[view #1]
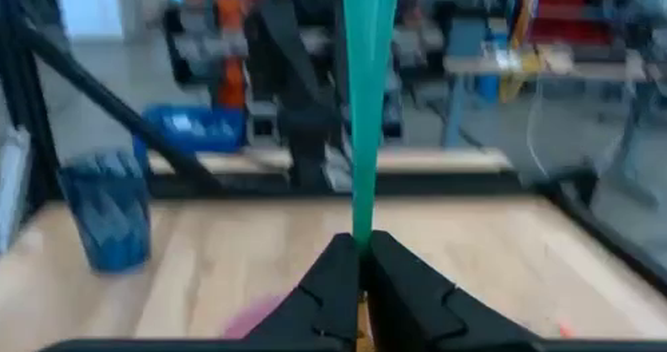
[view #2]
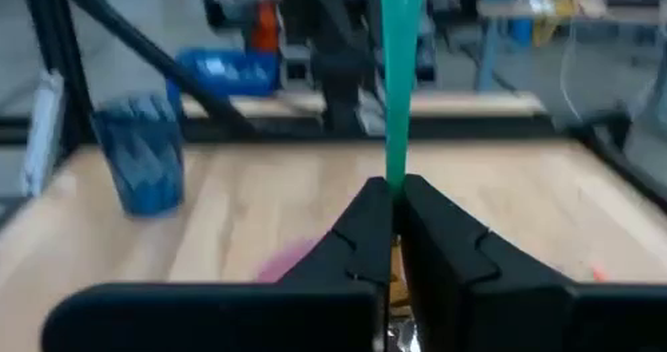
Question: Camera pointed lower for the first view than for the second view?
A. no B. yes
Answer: A

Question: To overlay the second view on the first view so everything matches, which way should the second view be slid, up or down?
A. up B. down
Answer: B

